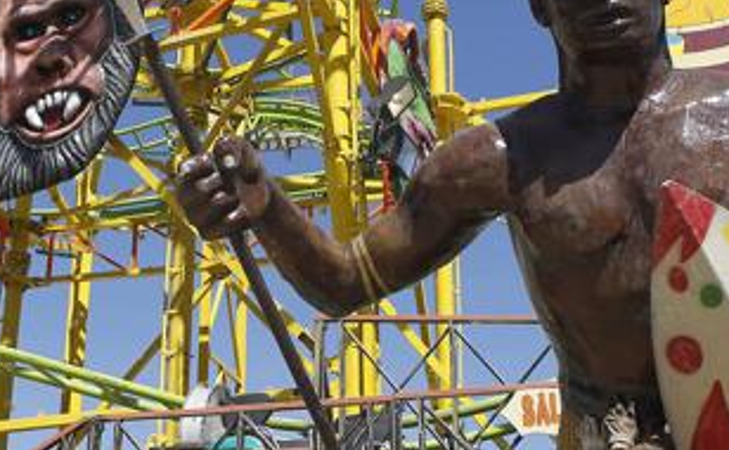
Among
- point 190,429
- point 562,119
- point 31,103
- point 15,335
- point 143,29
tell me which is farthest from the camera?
point 15,335

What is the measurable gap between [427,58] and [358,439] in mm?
6777

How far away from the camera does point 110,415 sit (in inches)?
260

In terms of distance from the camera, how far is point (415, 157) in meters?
10.1

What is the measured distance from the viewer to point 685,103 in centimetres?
200

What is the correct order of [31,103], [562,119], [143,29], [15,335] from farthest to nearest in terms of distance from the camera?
[15,335] → [31,103] → [562,119] → [143,29]

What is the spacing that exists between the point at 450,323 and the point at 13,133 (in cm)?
627

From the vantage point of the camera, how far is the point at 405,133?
32.9 feet

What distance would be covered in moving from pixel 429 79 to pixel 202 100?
2.37 meters

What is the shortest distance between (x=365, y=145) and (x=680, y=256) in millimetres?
10002

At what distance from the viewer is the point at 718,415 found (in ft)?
5.60

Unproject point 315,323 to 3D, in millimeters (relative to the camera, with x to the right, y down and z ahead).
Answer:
(-311, 630, 8413)

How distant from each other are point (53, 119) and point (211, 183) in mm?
1622

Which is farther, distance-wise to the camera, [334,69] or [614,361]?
[334,69]

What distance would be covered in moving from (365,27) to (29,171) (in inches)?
268

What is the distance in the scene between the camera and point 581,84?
2078mm

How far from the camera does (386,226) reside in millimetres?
2174

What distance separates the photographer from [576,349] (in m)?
2.01

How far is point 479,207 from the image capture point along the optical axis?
83.6 inches

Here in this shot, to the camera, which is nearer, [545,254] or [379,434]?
[545,254]

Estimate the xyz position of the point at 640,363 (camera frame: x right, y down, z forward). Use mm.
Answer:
(410, 205, 1932)

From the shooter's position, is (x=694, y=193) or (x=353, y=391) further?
(x=353, y=391)

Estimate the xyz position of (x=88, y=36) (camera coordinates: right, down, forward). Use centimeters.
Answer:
(-86, -59, 408)
